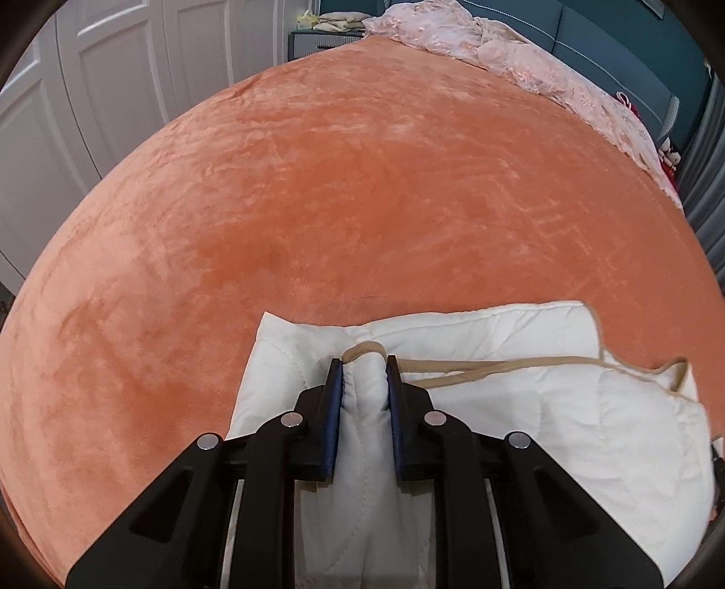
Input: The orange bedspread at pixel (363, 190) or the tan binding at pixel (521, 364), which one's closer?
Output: tan binding
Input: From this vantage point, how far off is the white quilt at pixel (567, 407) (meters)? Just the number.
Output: 0.120
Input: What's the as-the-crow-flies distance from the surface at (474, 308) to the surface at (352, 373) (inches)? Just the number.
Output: 3.6
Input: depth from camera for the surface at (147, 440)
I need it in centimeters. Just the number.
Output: 9.5
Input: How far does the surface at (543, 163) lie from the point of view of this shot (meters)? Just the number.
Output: 0.310
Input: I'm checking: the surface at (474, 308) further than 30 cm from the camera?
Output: No.
